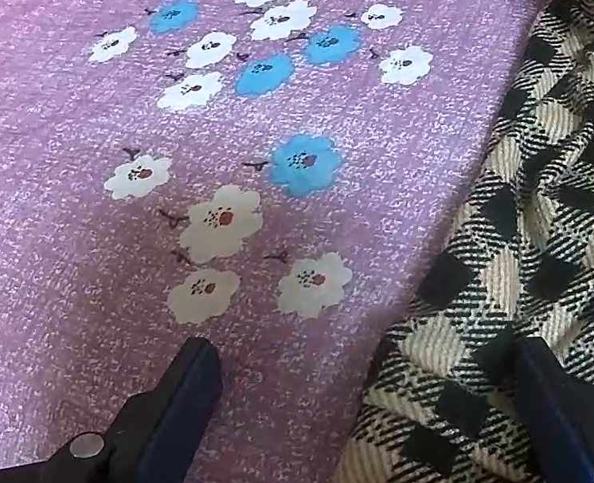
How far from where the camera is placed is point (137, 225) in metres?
0.145

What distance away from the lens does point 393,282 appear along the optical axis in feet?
0.421

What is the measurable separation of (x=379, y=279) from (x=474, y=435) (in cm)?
5.1

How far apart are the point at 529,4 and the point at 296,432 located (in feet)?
0.613

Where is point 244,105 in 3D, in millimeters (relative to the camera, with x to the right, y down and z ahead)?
(-19, -46, 161)

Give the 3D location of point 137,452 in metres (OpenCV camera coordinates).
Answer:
(-0.029, 0.036, 0.077)

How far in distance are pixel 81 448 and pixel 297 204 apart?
0.296 feet

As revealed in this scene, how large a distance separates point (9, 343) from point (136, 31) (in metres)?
0.133

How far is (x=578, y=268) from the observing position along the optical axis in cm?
10.8

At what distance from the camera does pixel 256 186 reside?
147mm

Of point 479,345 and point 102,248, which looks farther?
point 102,248

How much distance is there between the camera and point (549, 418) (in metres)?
0.080

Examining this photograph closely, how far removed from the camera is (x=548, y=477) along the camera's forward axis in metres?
0.077

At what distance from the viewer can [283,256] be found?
0.136m

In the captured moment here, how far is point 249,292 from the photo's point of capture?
0.132 m

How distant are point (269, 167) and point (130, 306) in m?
0.059

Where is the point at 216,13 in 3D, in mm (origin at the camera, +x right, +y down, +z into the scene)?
(-35, -93, 185)

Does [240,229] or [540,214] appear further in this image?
[240,229]

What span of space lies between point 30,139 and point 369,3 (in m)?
0.145

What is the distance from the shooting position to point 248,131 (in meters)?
0.156

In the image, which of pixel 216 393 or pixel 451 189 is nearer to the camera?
pixel 216 393
